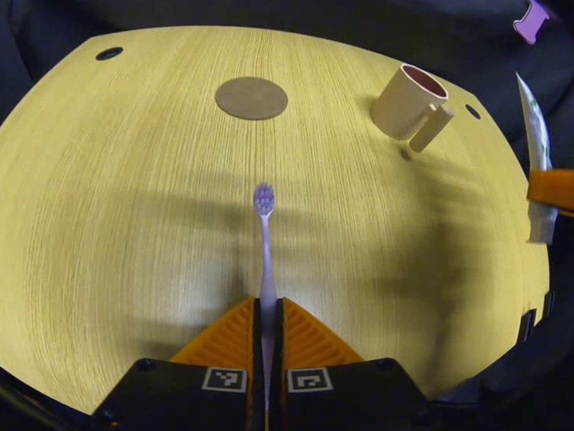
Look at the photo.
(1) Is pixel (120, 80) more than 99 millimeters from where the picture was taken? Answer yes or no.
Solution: Yes
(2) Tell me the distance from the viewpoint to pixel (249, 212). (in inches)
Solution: Looks like 7.9 inches.
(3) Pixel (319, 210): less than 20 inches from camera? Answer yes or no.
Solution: Yes
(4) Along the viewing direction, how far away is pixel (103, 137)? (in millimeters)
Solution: Depth: 192 millimeters.
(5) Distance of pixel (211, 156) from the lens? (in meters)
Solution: Looks like 0.212 meters.
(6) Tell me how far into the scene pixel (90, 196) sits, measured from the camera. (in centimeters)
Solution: Roughly 16.9 centimeters from the viewpoint.
